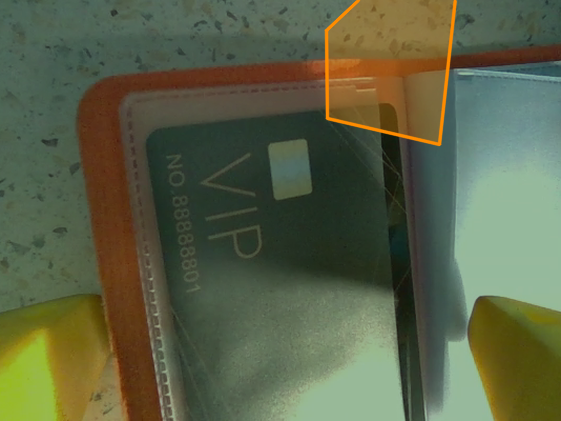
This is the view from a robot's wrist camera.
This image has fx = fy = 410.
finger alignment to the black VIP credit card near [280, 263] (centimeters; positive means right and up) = (+0, +2)
